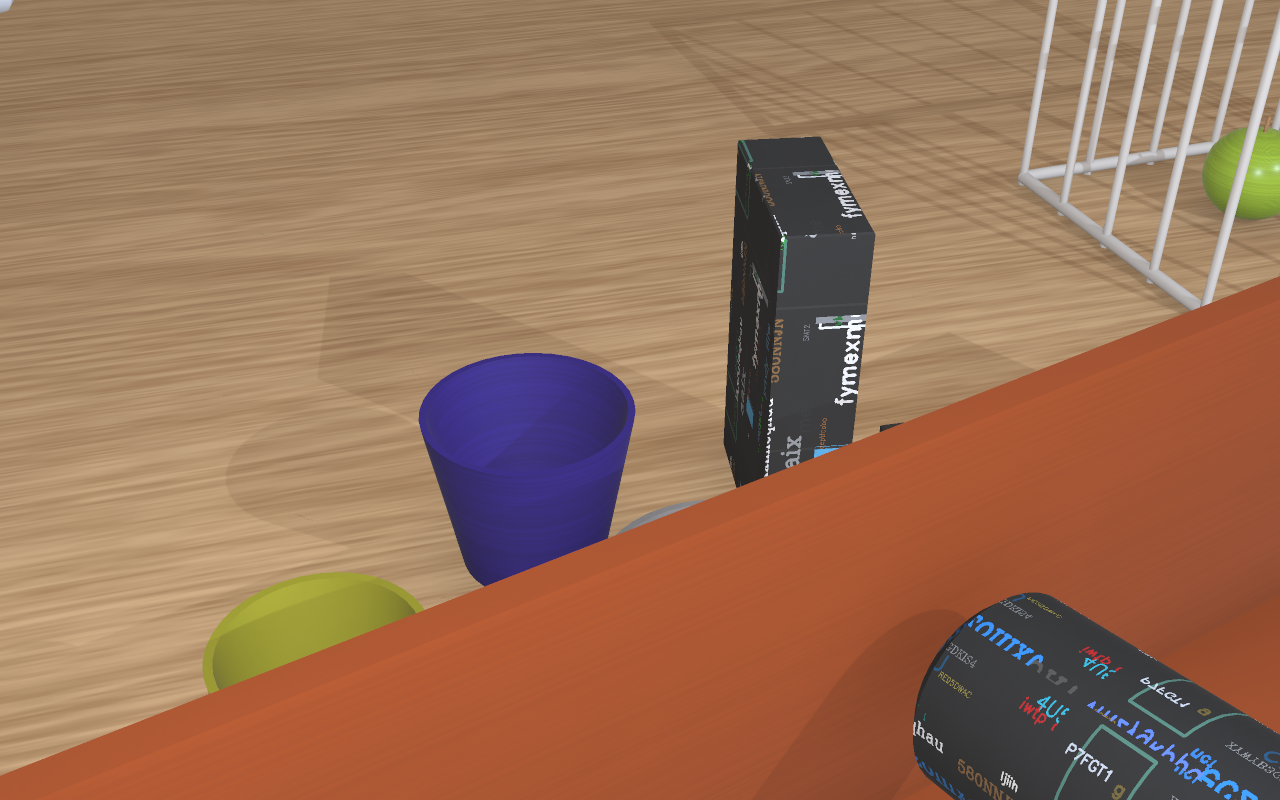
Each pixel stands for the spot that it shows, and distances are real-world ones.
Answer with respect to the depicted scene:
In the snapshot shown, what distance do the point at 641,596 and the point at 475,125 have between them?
70.9 centimetres

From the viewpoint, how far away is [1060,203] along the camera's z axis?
35.65 inches

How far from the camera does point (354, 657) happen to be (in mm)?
336

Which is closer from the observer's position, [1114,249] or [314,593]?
[314,593]

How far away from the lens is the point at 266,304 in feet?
2.658

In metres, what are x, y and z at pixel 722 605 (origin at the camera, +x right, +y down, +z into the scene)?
(0.023, 0.058, 0.396)

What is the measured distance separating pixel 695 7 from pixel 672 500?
708 mm

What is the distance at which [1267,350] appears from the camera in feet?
1.618

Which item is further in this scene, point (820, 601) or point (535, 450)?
point (535, 450)

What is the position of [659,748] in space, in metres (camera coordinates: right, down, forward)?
(0.006, 0.103, 0.414)

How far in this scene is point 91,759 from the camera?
0.310 meters

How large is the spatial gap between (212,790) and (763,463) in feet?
1.035

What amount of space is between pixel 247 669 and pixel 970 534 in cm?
23.9

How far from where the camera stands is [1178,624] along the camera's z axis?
1.850 feet

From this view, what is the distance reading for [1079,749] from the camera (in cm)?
38.3

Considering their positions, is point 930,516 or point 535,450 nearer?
point 930,516

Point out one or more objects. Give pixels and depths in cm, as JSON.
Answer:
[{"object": "box", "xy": [793, 307], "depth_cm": 54.9}]

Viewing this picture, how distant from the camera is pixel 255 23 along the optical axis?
1.206 metres
